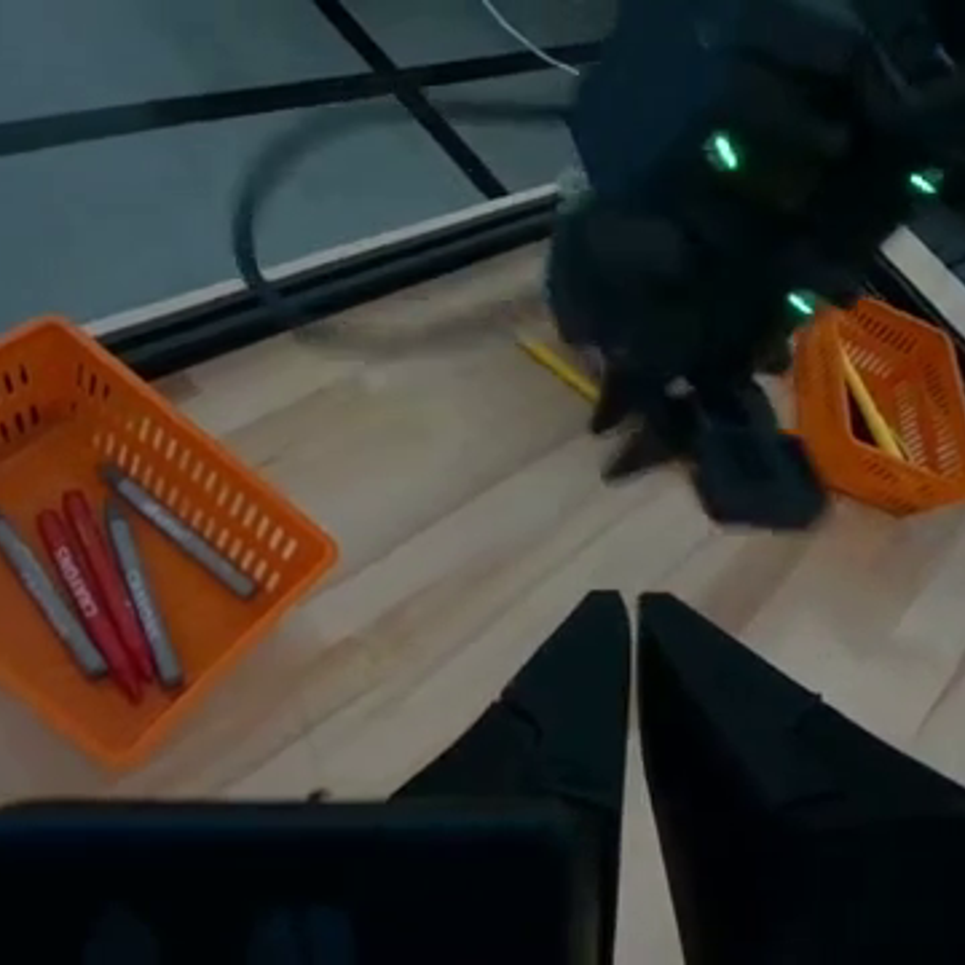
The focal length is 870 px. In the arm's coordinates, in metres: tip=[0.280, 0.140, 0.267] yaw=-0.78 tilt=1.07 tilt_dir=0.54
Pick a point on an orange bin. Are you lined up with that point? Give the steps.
Orange bin: pixel (1, 432)
Where the gripper would land, going straight down: below the picture
Gap right in the picture ≈ -0.150 m
Gap up in the picture ≈ 0.180 m
Picture right, in the arm's axes = (cos(yaw), sin(yaw)) = (cos(-0.78), sin(-0.78)) = (0.711, -0.703)
Picture up, in the arm's axes = (-sin(yaw), cos(yaw)) = (0.703, 0.711)
Move = gap right · picture right + gap up · picture up = -0.150 · (0.711, -0.703) + 0.180 · (0.703, 0.711) = (0.020, 0.233) m
Target = tip + move = (0.280, 0.140) + (0.020, 0.233) = (0.300, 0.373) m
Length of the move = √(0.020² + 0.233²) = 0.234 m
Lined up (within 0.02 m)? 0.234 ≥ 0.02, so no
